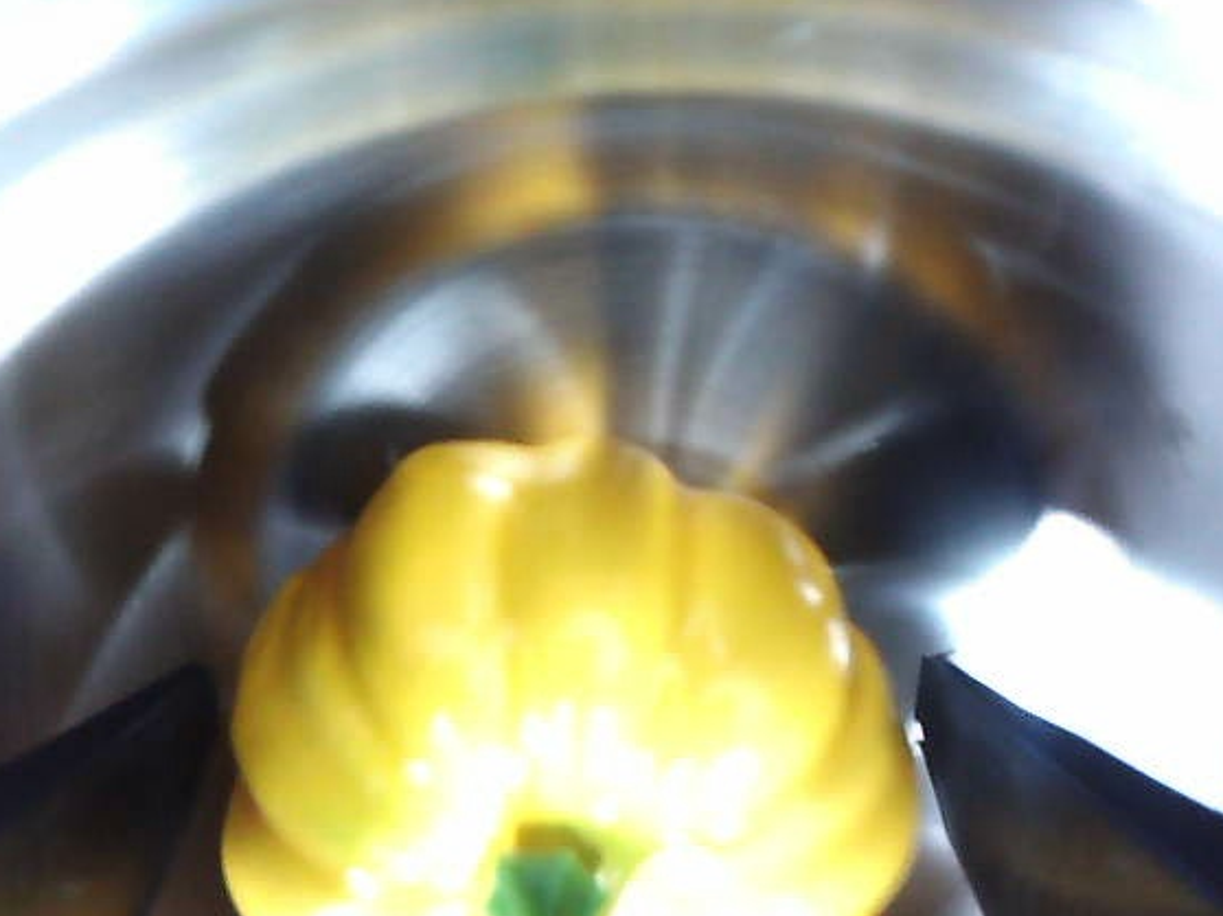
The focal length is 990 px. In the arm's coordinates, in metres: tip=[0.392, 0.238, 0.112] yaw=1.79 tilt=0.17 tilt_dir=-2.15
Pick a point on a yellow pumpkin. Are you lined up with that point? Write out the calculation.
Yellow pumpkin: at (570, 660)
Where the gripper would land: (573, 694)
Gap right in the image ~ 0.003 m
Gap up in the image ~ 0.021 m
Image right, in the arm's axes = (cos(yaw), sin(yaw)) = (cos(1.79), sin(1.79)) = (-0.217, 0.976)
Image up, in the arm's axes = (-sin(yaw), cos(yaw)) = (-0.976, -0.217)
Move = gap right * image right + gap up * image up = 0.003 * (-0.217, 0.976) + 0.021 * (-0.976, -0.217) = (-0.021, -0.002) m
Target = tip + move = (0.392, 0.238) + (-0.021, -0.002) = (0.371, 0.236) m
Distance to move = sqrt((-0.021)**2 + (-0.002)**2) = 0.021 m
Lined up (within 0.02 m)? 0.021 >= 0.02, so no
